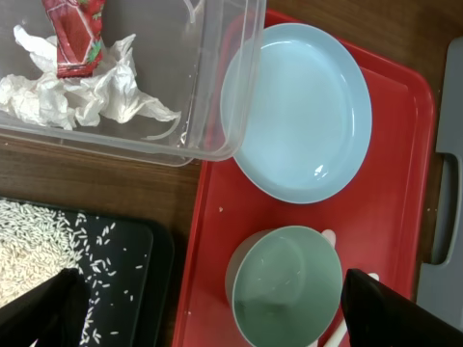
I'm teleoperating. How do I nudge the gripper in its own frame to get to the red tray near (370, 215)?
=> Right: 7.5in, down: 5.6in, forward: 9.9in
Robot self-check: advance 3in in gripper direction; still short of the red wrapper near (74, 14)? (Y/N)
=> Y
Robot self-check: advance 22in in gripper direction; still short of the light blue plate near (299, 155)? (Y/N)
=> N
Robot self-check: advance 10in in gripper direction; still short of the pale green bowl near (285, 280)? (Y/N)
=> N
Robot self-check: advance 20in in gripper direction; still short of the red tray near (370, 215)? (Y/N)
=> N
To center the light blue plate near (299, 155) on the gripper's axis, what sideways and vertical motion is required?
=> Right: 3.6in, down: 2.3in
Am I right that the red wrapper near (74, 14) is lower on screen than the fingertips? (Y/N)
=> N
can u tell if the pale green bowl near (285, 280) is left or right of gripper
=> Right
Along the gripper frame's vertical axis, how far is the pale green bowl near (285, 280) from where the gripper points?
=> Down: 6.9in
